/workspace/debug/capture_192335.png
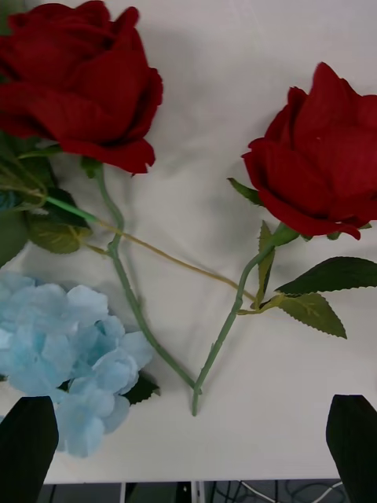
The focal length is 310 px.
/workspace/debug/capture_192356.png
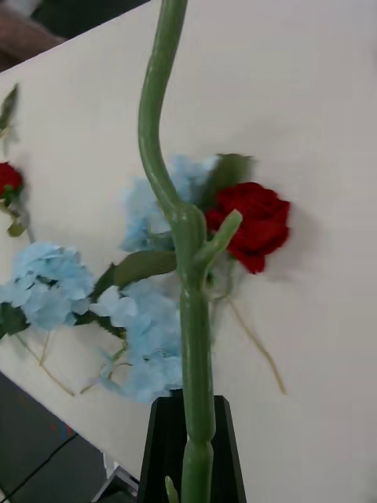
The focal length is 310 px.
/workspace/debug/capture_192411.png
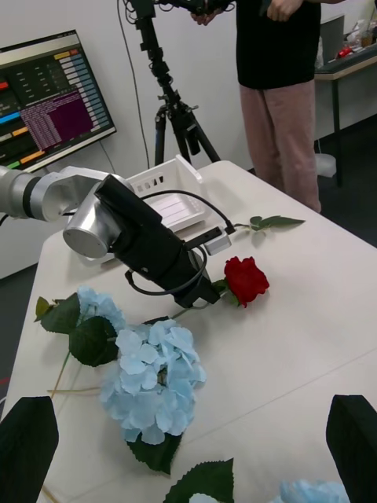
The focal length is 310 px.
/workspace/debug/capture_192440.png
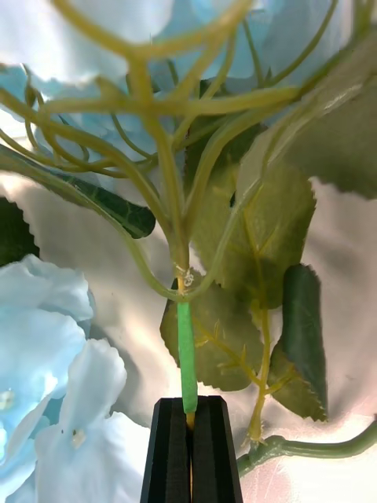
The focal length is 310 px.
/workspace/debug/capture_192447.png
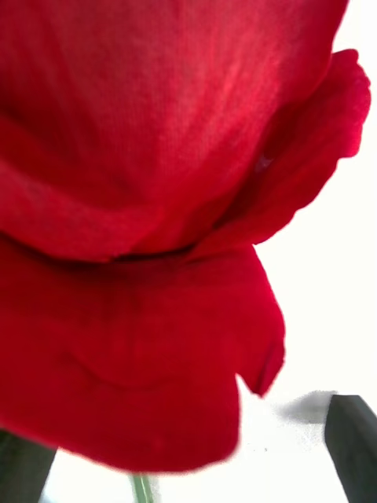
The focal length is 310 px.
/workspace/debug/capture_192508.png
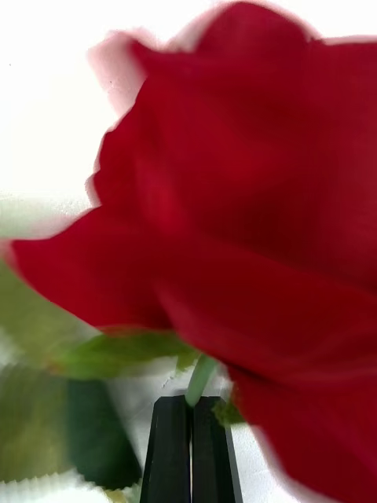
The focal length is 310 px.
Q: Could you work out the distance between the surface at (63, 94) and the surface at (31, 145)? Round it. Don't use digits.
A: two centimetres
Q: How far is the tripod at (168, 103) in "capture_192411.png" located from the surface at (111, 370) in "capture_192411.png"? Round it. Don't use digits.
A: one hundred three centimetres
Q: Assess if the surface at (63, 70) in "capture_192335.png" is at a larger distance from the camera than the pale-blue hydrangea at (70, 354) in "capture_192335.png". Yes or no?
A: no
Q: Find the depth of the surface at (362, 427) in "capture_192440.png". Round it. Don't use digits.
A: ten centimetres
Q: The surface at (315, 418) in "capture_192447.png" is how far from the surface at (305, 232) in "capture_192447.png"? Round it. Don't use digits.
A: seven centimetres
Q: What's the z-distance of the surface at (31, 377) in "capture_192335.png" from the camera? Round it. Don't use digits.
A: twenty-two centimetres
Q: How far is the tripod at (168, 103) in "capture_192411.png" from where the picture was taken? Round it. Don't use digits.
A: one hundred sixteen centimetres
